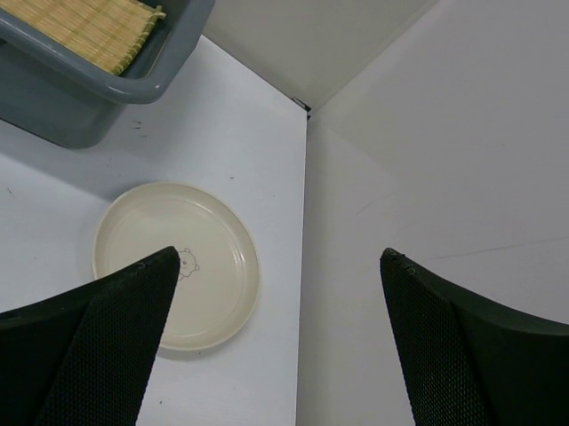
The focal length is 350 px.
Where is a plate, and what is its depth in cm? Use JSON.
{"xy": [158, 215], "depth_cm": 41.8}
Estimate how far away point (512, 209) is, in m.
0.340
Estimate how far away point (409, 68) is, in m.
0.575
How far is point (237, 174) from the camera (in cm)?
54.0
